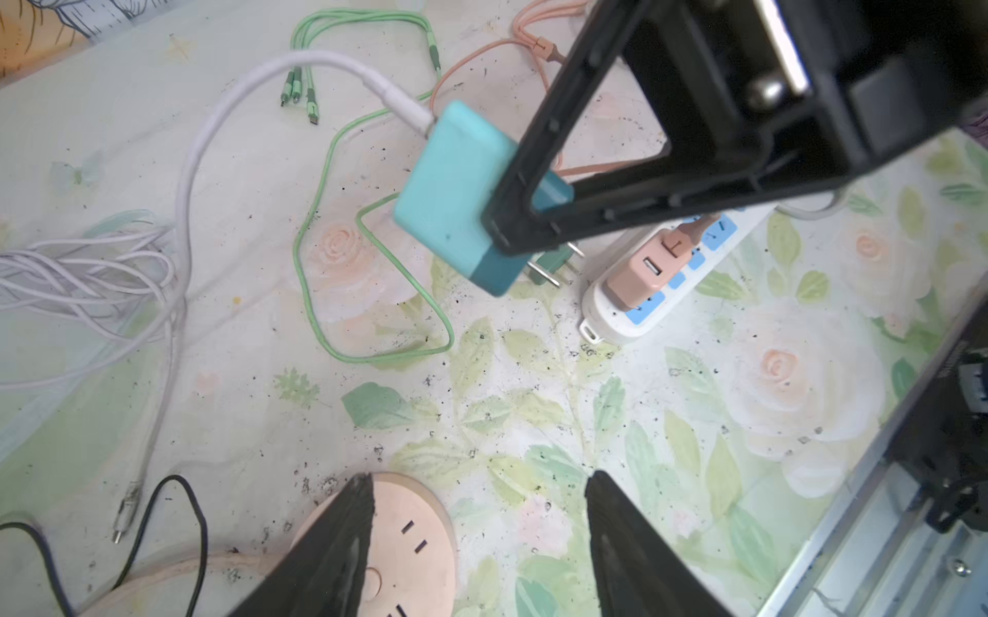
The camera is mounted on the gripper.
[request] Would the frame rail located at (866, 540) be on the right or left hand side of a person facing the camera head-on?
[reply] left
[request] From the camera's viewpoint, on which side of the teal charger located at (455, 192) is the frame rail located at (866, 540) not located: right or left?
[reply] left
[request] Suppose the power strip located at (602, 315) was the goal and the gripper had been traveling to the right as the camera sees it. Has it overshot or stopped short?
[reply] stopped short
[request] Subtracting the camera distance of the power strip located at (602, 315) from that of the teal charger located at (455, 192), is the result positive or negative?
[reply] negative
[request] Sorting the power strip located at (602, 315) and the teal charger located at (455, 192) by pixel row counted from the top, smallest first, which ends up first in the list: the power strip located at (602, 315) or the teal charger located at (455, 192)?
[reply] the teal charger
